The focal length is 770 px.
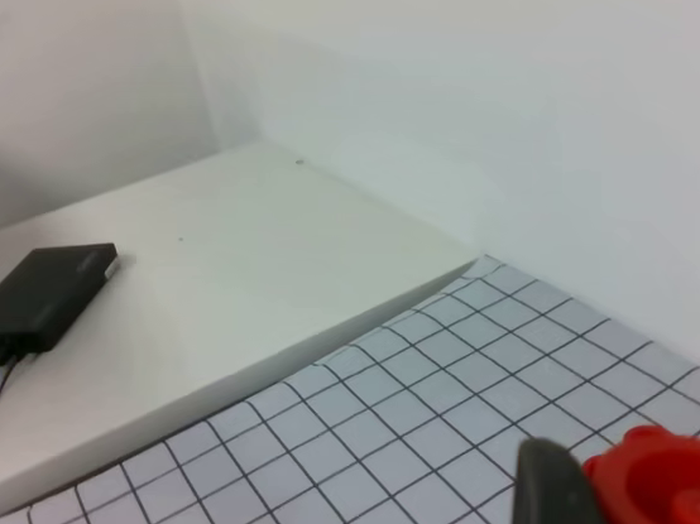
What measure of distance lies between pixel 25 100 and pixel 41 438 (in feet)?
2.89

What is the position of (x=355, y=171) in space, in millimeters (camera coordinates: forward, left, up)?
(1136, -8, 134)

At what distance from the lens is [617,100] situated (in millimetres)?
643

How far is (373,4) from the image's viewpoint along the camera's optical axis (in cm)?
92.4

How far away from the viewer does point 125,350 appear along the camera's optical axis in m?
0.87

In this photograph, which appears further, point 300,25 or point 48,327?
point 300,25

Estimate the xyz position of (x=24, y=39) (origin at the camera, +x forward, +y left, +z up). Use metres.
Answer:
(1.389, 0.576, 0.393)

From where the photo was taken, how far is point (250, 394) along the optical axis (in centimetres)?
79.6

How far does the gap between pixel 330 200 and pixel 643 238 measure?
55.5 centimetres

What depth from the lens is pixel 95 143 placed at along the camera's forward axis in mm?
1537

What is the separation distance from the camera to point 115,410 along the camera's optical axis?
2.522 feet

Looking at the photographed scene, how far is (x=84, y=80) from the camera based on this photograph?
58.09 inches

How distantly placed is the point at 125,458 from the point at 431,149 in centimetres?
48.9

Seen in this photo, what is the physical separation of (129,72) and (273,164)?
1.364 feet

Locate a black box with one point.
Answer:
[42,299]

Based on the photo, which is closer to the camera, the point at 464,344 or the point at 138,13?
the point at 464,344

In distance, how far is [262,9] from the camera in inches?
47.54

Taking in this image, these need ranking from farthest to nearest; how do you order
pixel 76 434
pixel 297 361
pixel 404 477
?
pixel 297 361
pixel 76 434
pixel 404 477
